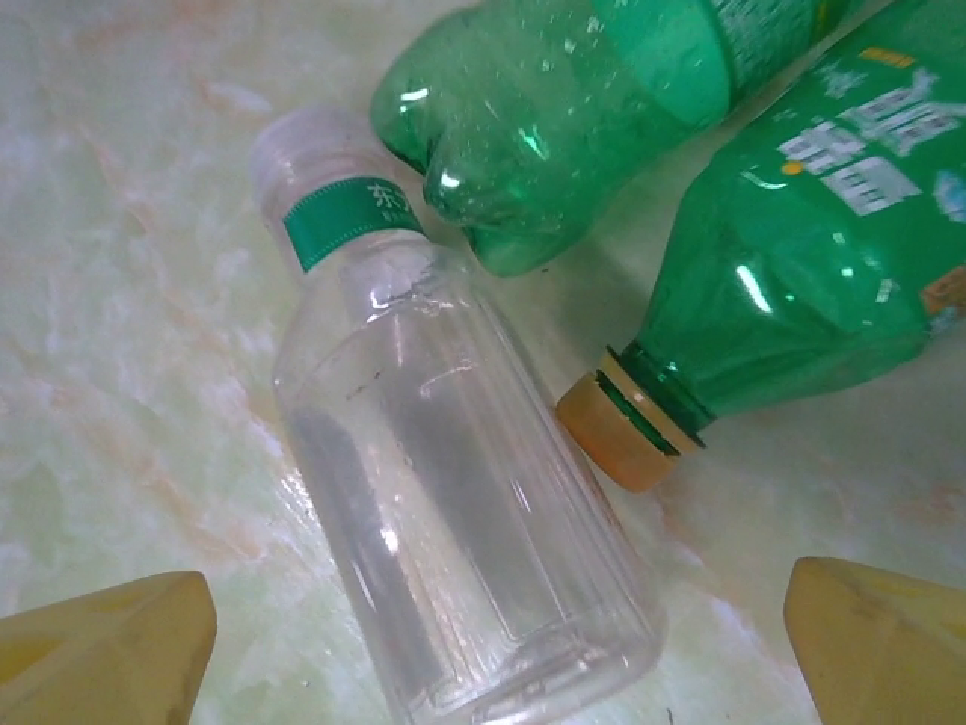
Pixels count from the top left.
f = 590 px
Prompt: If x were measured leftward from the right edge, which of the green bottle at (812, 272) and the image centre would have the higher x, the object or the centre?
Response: the centre

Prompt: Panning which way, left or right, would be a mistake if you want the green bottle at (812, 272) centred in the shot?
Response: left

